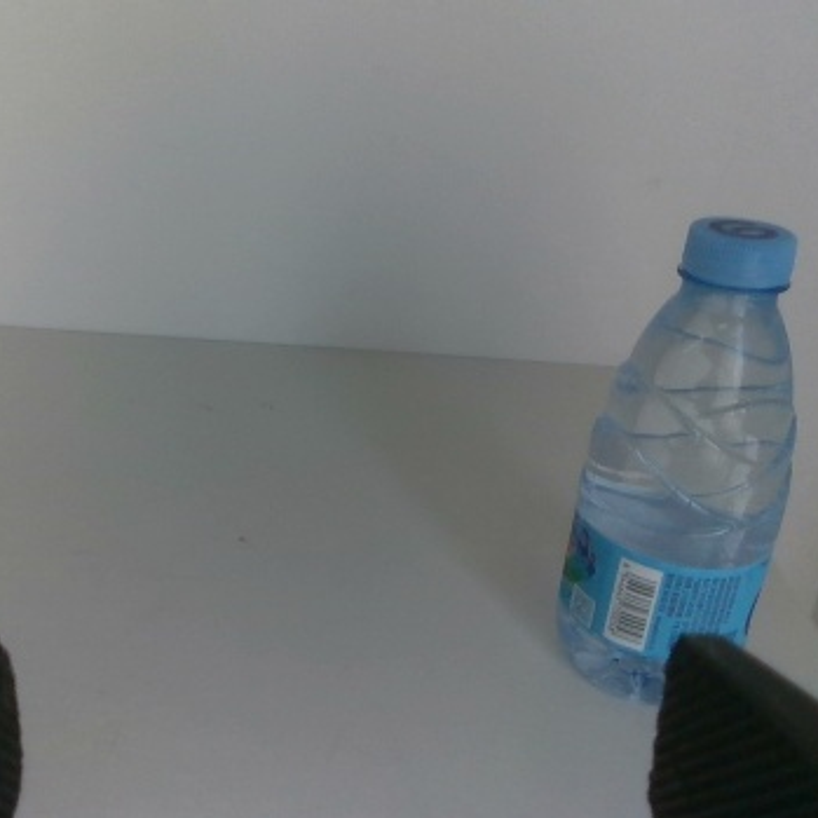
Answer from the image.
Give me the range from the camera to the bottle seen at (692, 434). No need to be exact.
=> I'd say 0.33 m.
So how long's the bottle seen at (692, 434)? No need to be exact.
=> About 0.16 m, I think.
